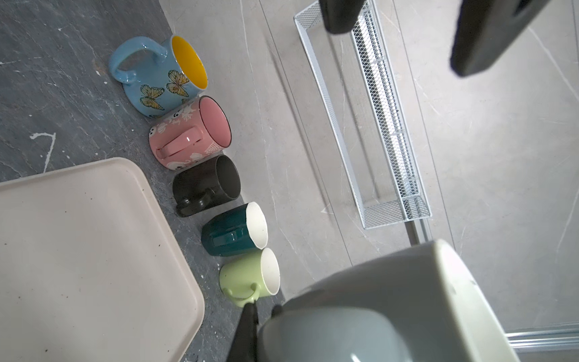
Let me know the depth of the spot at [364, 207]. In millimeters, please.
Roughly 615 millimeters.
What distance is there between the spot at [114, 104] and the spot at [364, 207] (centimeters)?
Around 57 centimeters, point to point.
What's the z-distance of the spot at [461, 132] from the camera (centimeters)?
It's 56 centimeters away.
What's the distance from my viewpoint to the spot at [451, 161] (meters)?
Its depth is about 0.57 meters.
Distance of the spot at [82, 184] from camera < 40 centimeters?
yes
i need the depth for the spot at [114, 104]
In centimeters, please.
32 centimeters.
